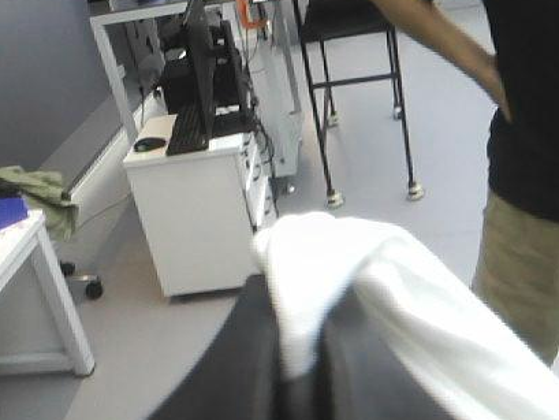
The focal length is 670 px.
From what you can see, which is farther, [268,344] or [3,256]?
[3,256]

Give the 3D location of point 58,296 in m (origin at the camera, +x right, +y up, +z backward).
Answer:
(-0.651, -0.250, -2.056)

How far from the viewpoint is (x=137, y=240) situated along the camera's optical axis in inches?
115.68

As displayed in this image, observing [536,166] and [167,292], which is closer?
[536,166]

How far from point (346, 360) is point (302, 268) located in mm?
23

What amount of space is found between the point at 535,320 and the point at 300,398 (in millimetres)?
1093

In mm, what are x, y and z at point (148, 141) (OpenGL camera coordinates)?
(-454, 238, -2339)

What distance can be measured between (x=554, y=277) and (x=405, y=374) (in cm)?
104.8

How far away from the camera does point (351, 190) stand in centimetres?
294.3

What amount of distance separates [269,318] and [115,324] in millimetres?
2437

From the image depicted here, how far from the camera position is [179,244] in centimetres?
235.0

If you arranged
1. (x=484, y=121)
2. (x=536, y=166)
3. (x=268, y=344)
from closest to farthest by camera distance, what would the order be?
1. (x=268, y=344)
2. (x=536, y=166)
3. (x=484, y=121)

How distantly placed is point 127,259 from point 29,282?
728 millimetres

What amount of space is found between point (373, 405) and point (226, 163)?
6.971 feet

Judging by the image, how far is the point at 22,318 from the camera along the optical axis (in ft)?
7.126

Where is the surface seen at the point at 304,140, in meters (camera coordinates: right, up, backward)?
(0.128, 0.362, -3.484)

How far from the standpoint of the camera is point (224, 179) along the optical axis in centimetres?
221.7

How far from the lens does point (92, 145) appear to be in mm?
3711

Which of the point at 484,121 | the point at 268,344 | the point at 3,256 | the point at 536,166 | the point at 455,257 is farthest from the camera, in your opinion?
the point at 484,121

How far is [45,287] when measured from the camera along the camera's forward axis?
2.036 metres

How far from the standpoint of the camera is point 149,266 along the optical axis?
108.02 inches

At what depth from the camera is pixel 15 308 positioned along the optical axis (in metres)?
2.155

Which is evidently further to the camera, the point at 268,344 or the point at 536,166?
the point at 536,166
